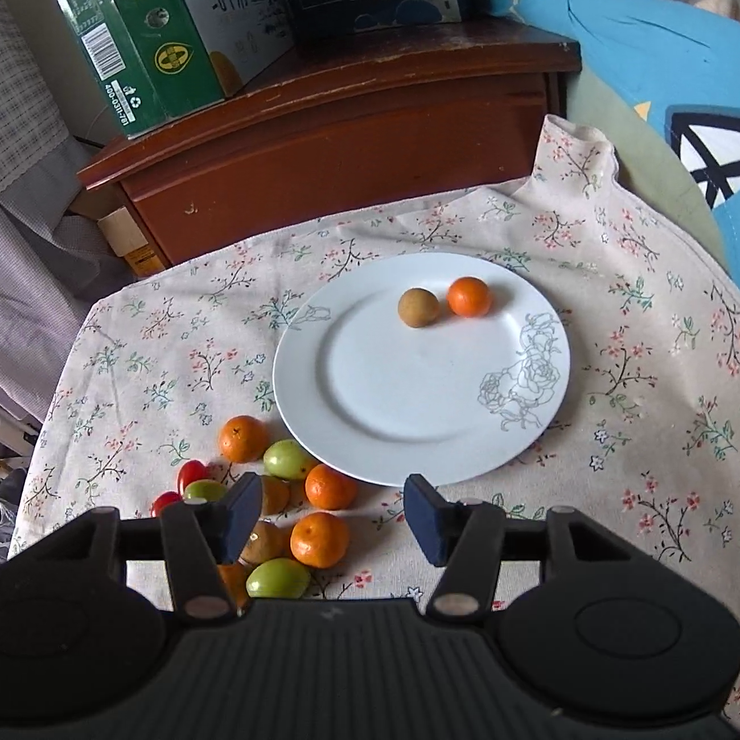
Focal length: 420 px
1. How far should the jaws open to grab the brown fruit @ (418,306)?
From the image, the width of the brown fruit @ (418,306) is estimated at 3.1 cm.
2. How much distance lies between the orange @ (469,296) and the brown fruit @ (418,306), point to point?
Going straight from the orange @ (469,296) to the brown fruit @ (418,306) covers 3.7 cm.
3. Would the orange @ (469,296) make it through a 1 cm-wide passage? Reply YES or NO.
NO
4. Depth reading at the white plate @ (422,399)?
In camera coordinates, the white plate @ (422,399) has a depth of 26.9 cm.
